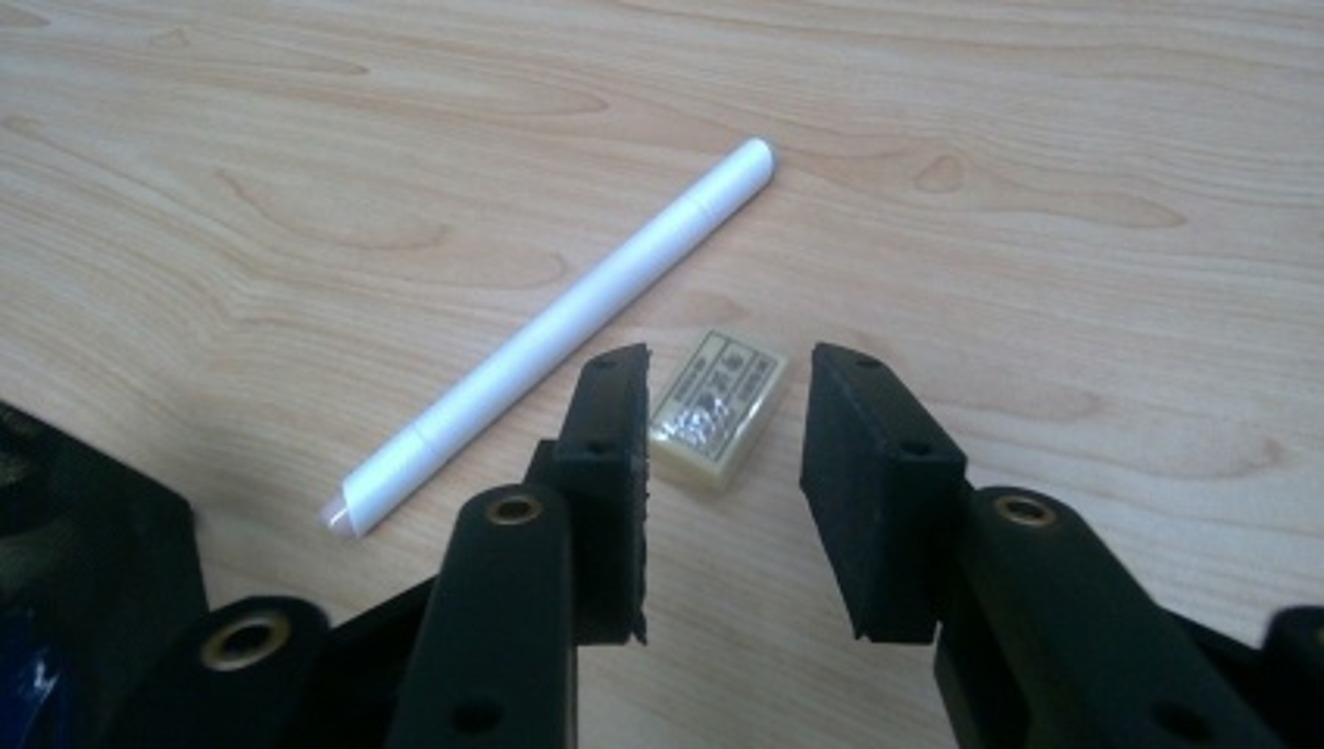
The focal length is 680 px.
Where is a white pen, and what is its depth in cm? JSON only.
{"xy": [554, 332], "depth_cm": 16.8}
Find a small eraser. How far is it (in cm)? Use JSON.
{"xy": [713, 410], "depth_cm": 14.8}
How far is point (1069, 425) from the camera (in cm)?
14.8
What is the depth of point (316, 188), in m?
0.221
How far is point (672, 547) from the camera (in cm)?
14.8
